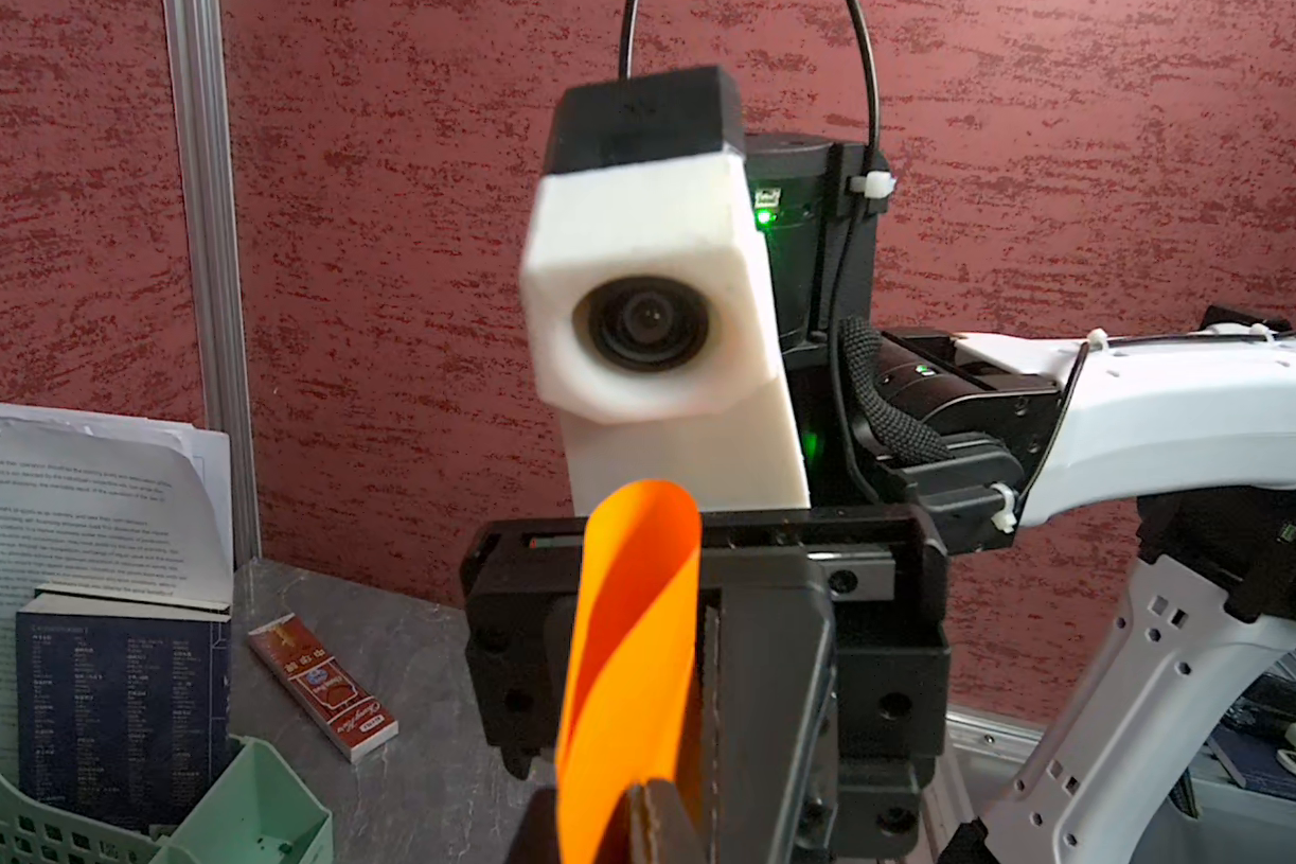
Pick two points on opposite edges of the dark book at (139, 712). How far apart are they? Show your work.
Physical span ≈ 13.2 cm
Edges: (18, 711), (226, 714)
Span in the image = √((226 − 18)² + (714 − 711)²) = 208 px
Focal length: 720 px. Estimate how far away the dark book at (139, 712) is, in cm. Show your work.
Depth = focal length × physical span ÷ span in the image = 720 × 13.2 ÷ 208 = 45.7 cm
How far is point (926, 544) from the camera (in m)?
0.14
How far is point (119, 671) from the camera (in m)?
0.48
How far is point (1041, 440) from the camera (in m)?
0.24
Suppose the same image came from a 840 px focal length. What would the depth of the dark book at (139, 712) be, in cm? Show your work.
Depth = focal length × physical span ÷ span in the image = 840 × 13.2 ÷ 208 = 53.3 cm
